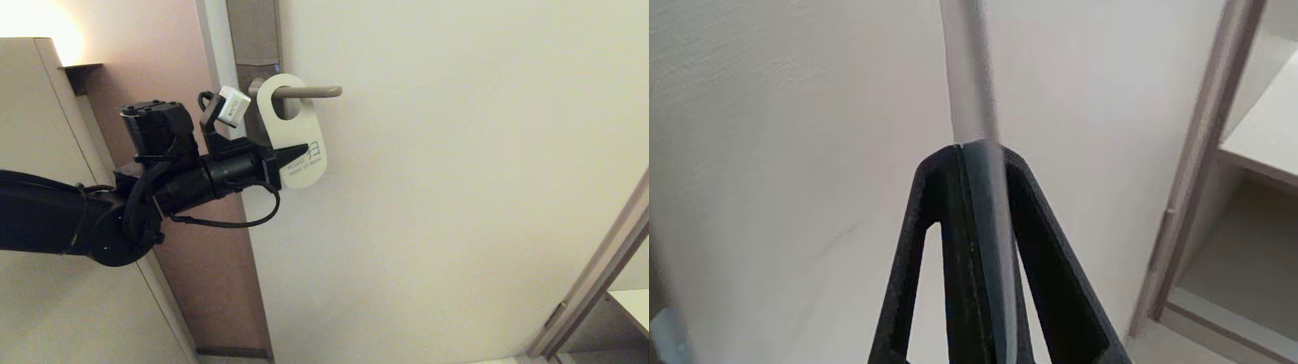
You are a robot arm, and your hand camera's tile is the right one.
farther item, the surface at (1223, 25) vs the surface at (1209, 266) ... the surface at (1209, 266)
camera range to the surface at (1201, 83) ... 83.3 cm
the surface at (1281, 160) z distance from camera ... 91.5 cm
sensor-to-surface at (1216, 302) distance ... 114.4 cm
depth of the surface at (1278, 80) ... 106.7 cm
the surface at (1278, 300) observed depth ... 116.2 cm
